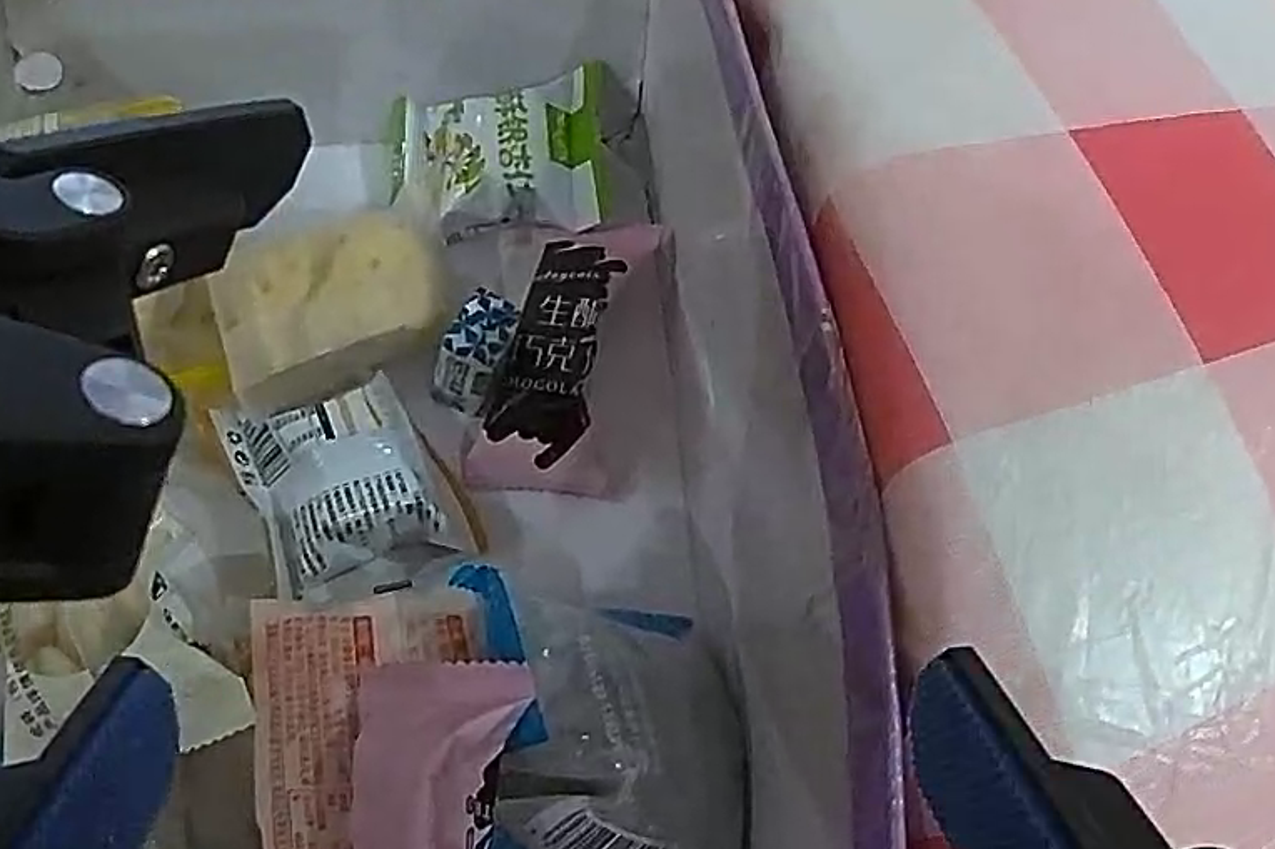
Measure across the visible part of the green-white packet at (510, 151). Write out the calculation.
Real span ≈ 6.8 cm
Edge pixels: (393, 162), (602, 143)
Span in pixels = √((602 − 393)² + (162 − 143)²) = 210 px
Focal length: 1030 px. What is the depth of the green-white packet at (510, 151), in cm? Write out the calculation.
Depth = focal length × real span / span in pixels = 1030 × 6.8 / 210 = 33.4 cm
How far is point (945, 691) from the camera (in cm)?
10.5
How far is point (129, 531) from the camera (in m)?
0.074
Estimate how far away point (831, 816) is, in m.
0.162
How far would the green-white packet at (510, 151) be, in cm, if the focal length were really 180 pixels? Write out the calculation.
Depth = focal length × real span / span in pixels = 180 × 6.8 / 210 = 5.8 cm
